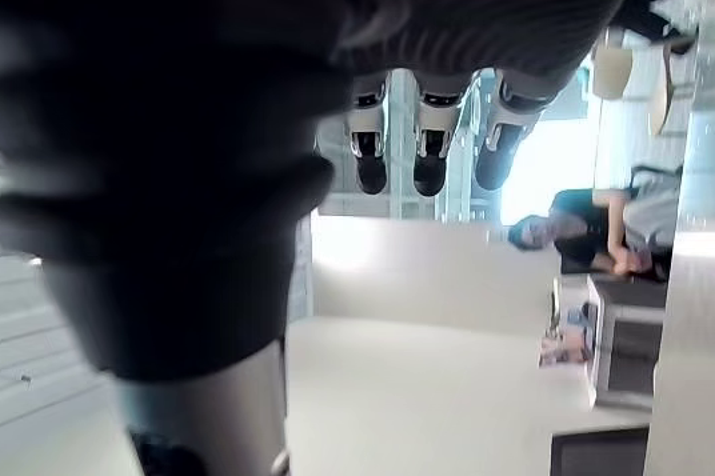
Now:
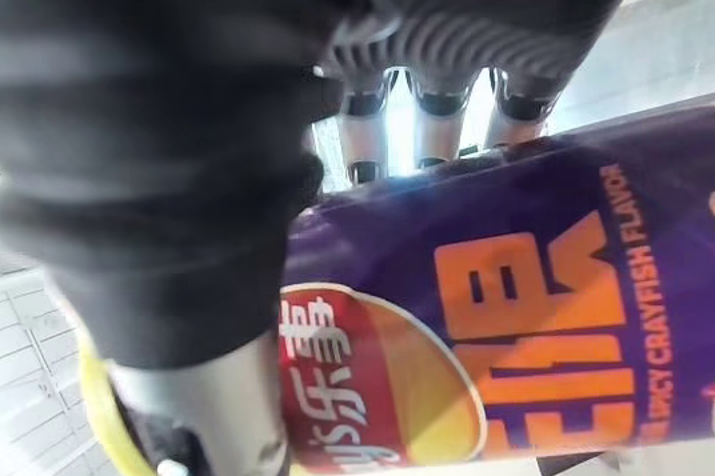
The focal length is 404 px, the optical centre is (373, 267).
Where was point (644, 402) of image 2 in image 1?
out of view
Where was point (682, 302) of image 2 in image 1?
out of view
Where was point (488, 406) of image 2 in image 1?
out of view
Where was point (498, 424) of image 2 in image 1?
out of view
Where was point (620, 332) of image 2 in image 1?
out of view
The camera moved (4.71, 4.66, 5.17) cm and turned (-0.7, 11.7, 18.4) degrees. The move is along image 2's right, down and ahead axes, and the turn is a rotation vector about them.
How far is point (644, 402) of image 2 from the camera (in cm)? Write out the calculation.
Same point in image 1: out of view, so can't triangulate
Estimated depth ~ 7.8 cm
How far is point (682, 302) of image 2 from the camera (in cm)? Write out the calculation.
Same point in image 1: out of view, so can't triangulate
Estimated depth ~ 7.3 cm
